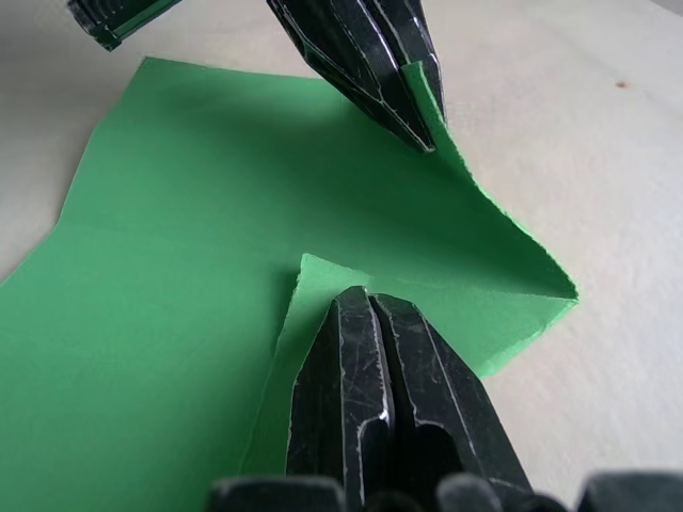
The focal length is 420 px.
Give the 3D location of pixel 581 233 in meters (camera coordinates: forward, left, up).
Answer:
(0.118, -0.068, 0.006)

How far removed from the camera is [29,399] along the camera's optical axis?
0.087m

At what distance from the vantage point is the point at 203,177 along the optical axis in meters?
0.123

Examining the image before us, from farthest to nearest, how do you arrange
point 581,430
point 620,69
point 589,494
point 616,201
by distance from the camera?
point 620,69
point 616,201
point 581,430
point 589,494

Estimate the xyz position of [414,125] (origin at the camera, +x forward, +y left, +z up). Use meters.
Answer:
(0.108, -0.019, 0.033)

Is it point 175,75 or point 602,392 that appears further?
point 175,75

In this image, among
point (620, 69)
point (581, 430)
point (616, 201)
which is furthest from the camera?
point (620, 69)

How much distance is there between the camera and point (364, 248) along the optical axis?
0.376ft

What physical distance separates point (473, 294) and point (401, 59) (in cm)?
6.3

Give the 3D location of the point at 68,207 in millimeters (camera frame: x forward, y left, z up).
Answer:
(115, 76, 13)

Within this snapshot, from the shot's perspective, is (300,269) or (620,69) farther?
(620,69)

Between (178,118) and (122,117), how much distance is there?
0.058 ft

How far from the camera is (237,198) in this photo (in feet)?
0.396

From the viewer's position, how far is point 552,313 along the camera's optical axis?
0.339 feet

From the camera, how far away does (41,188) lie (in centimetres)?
11.3

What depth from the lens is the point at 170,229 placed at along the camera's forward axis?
114 millimetres

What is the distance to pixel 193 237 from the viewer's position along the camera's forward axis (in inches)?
4.45

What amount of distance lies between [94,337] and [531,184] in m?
0.128

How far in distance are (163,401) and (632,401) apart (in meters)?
0.104

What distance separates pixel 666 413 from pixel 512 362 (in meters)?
0.034

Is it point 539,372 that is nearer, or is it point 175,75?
point 539,372

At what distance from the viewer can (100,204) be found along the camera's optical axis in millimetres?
116

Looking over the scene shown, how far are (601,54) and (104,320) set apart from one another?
0.656ft
